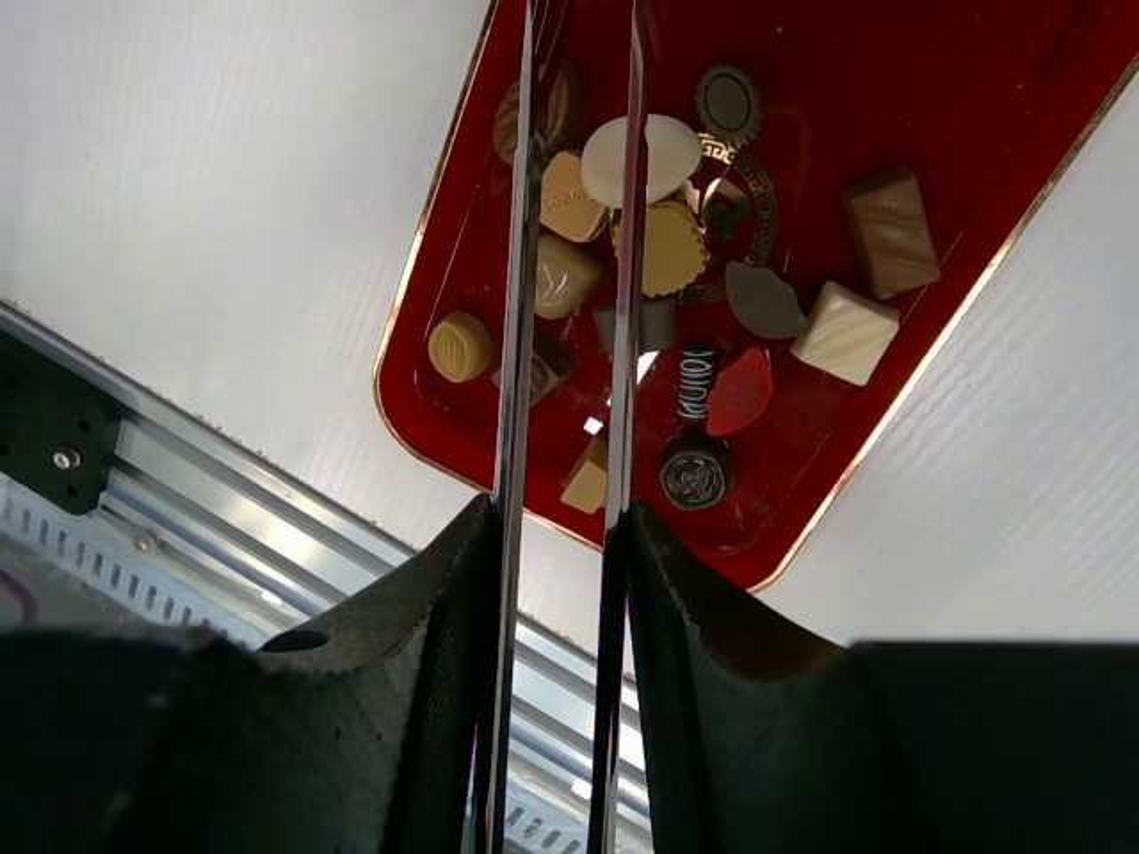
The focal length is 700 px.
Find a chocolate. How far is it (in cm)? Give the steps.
Location: (883, 205)
Edges: (875, 179), (910, 289)
Apparent size = √((910 − 875)² + (289 − 179)²) = 115 px
Physical size ≈ 3.4 cm
Depth = focal length × physical size / apparent size = 700 × 3.4 / 115 = 20.7 cm
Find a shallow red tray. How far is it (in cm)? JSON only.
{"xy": [974, 93], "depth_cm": 19.8}
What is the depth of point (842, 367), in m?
0.221
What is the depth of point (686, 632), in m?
0.078
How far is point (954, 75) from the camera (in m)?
0.198
